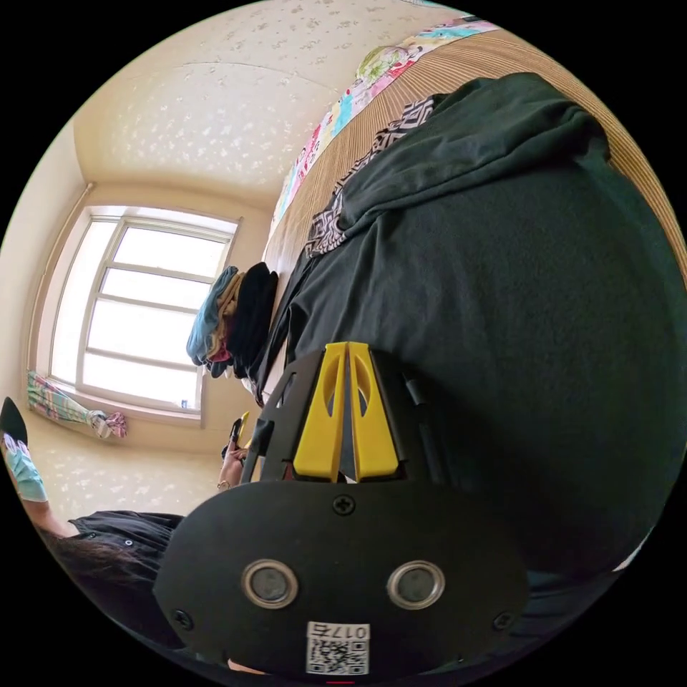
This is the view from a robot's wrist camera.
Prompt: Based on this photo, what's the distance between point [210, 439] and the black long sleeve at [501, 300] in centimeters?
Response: roughly 209.7 cm

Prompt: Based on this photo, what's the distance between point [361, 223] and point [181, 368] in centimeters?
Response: roughly 206.0 cm

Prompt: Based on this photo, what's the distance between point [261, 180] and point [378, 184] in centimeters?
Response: roughly 203.1 cm

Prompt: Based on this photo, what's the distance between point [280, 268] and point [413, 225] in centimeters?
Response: roughly 67.1 cm

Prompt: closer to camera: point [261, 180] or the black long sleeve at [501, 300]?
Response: That would be the black long sleeve at [501, 300].

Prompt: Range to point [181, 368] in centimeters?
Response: I'd estimate 152.2 cm.

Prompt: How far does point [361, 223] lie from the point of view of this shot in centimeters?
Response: 22.5 cm from the camera.

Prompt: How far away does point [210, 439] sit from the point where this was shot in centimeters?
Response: About 148.5 cm.

